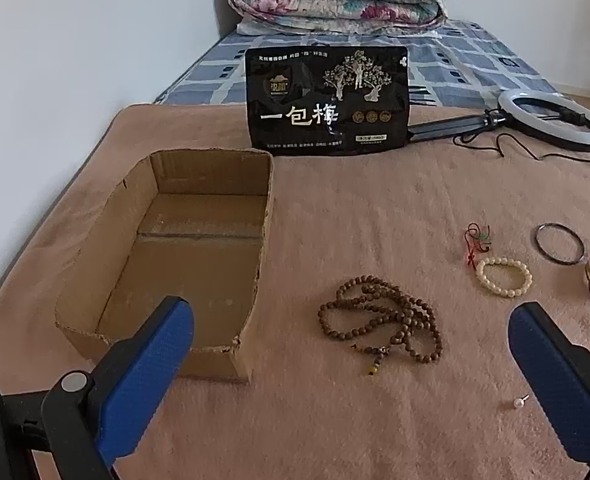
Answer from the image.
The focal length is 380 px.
- Under 90 cm from the camera, the cardboard box located at (122, 236)?
- Yes.
- Between the surface at (481, 476) and the cardboard box located at (122, 236), what's the distance? Use a full sentence.
- The straight-line distance between the surface at (481, 476) and the cardboard box located at (122, 236) is 41.0 cm.
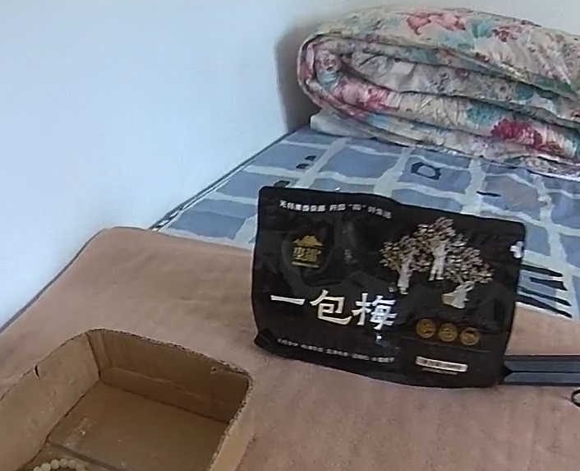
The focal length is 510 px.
- Under 70 cm from the camera, the black snack bag located at (388, 302)?
- Yes.
- Between the folded floral quilt located at (458, 84) and the black snack bag located at (388, 302), what's the distance? Use a full sentence.
- The straight-line distance between the folded floral quilt located at (458, 84) and the black snack bag located at (388, 302) is 76.7 cm.
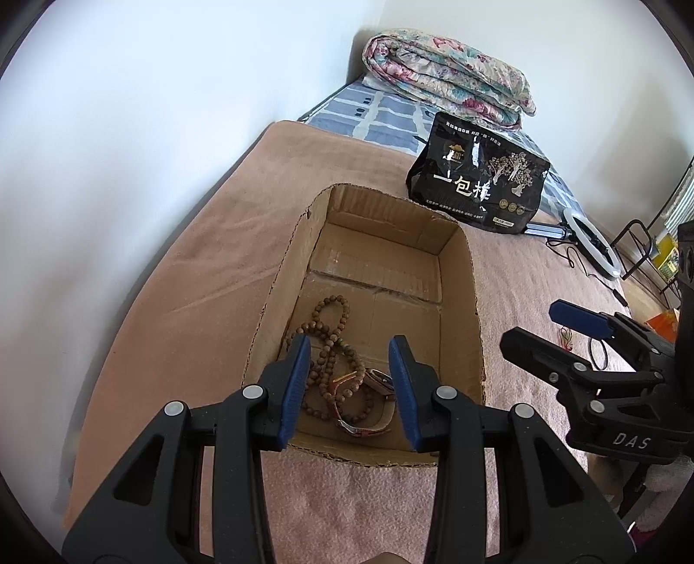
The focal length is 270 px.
- Under 64 cm from the camera, the cardboard box located at (460, 243)?
- Yes.
- Between the cardboard box located at (460, 243) and the surface at (218, 180), what's the distance? Use a full sentence.
- The straight-line distance between the cardboard box located at (460, 243) and the surface at (218, 180) is 35.5 cm.
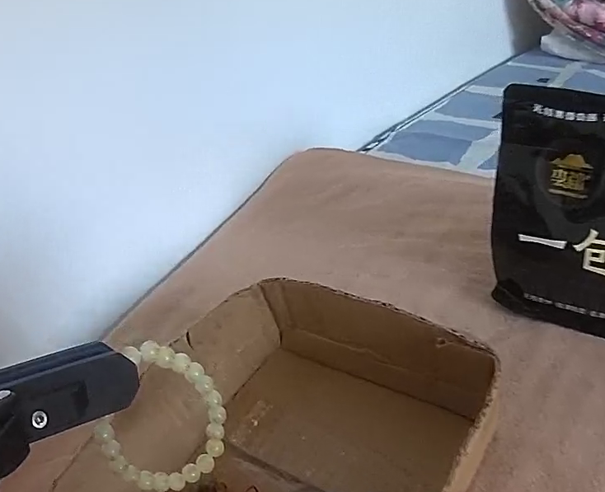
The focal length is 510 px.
- Under 60 cm from the camera, the surface at (525, 320)?
- Yes.
- Between the surface at (309, 242) and the box located at (474, 372), what's the distance? Use a full sentence.
- The straight-line distance between the surface at (309, 242) and the box located at (474, 372) is 24.0 cm.
